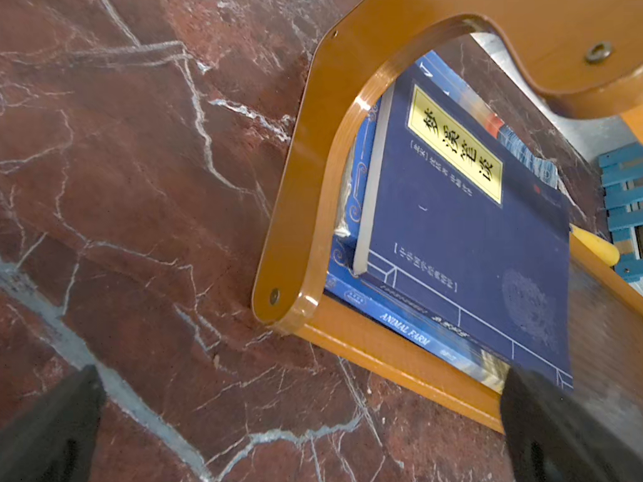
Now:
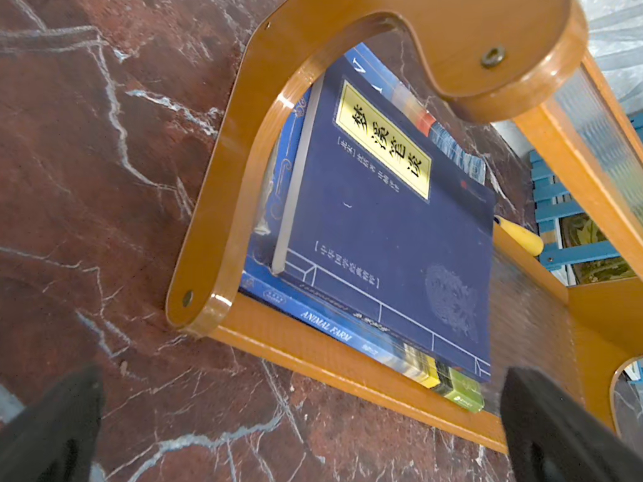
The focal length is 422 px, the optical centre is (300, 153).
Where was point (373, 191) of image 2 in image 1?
[446, 195]
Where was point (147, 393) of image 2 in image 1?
[237, 386]
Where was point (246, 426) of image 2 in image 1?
[327, 425]
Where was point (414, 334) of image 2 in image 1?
[493, 340]
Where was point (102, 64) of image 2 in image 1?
[188, 76]
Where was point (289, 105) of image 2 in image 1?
[366, 109]
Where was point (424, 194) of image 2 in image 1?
[497, 198]
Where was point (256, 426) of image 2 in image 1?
[337, 426]
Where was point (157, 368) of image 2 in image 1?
[245, 363]
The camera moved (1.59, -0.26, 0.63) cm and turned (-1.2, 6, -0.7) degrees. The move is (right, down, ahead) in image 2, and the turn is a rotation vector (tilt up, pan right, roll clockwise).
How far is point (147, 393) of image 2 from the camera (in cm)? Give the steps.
Match in image 1: (237, 386)
Lens distortion: small, but non-square pixels can throw off triangulation
Depth by eye ~ 17.0 cm
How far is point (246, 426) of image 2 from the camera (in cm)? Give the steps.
Match in image 1: (327, 425)
Lens distortion: small, but non-square pixels can throw off triangulation
Depth by eye ~ 19.5 cm
